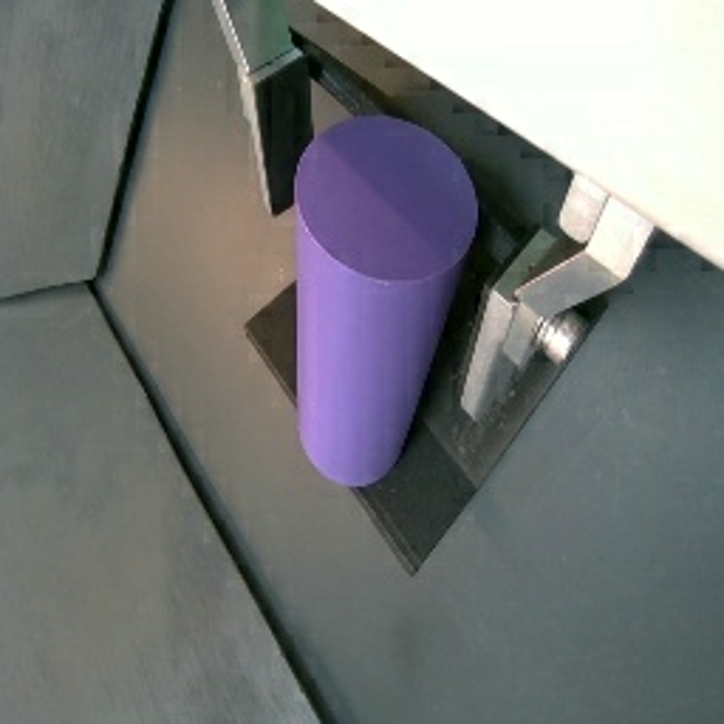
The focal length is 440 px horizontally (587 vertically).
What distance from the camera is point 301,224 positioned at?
0.373 ft

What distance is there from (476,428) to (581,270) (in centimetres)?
10.7

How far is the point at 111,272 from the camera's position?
0.351 m

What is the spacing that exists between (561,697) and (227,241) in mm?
251

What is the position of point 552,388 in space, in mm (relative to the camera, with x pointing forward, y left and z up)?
(179, -81, -8)

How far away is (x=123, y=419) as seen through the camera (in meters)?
0.322

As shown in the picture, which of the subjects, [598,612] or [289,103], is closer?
[289,103]

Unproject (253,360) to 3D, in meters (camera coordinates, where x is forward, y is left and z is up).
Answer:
(0.272, 0.062, 0.001)

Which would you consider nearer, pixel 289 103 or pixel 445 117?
pixel 289 103

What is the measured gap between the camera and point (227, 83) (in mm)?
263

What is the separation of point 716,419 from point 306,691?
0.764 ft

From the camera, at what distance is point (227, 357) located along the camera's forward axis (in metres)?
0.284

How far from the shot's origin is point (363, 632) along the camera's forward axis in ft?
0.801

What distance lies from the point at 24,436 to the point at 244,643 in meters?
0.202

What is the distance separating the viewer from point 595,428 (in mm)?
172

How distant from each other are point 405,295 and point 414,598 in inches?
6.12

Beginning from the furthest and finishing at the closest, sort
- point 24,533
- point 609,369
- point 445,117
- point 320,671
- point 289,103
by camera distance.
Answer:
point 24,533
point 320,671
point 445,117
point 609,369
point 289,103

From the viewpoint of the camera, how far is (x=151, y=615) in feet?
0.905

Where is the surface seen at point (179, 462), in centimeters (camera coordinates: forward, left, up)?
(31.3, 12.4, -5.4)

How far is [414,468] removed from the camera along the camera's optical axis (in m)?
0.197

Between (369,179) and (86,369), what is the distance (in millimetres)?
306

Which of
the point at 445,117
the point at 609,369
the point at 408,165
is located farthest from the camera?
the point at 445,117

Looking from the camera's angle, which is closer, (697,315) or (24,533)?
(697,315)
